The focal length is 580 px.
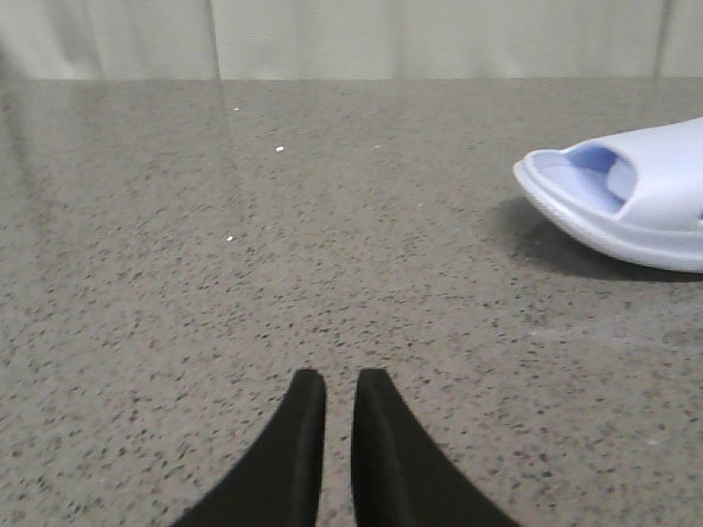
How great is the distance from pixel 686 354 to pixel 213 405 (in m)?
0.19

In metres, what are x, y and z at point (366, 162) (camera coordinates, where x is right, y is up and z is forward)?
(0.011, 0.070, 0.406)

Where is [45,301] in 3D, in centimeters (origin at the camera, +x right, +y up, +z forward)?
(-14.1, -1.7, 26.9)

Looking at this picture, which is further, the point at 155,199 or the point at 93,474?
the point at 155,199

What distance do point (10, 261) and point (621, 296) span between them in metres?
0.30

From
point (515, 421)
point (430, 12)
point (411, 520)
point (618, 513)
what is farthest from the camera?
point (430, 12)

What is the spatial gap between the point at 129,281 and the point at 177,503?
0.13 metres

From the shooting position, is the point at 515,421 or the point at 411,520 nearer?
the point at 411,520

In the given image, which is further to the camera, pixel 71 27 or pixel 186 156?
pixel 71 27

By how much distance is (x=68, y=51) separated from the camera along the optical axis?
1.923 ft

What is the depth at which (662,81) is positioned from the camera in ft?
1.86

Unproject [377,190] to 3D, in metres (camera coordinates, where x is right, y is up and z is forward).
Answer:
(0.017, 0.047, 0.369)

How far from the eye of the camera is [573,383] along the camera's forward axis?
22.5cm

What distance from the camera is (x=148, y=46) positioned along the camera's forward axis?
0.58m

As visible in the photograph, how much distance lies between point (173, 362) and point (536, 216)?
0.21 m

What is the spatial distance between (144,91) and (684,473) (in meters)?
0.53

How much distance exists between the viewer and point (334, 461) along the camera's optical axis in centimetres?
19.4

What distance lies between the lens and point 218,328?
0.826ft

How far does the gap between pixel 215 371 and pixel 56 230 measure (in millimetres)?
160

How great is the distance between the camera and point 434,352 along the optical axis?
0.24 meters

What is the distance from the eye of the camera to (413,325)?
0.25 meters

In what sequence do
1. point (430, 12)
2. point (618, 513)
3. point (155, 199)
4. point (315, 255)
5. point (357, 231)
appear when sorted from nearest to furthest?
point (618, 513), point (315, 255), point (357, 231), point (155, 199), point (430, 12)

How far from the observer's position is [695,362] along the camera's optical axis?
0.23 meters
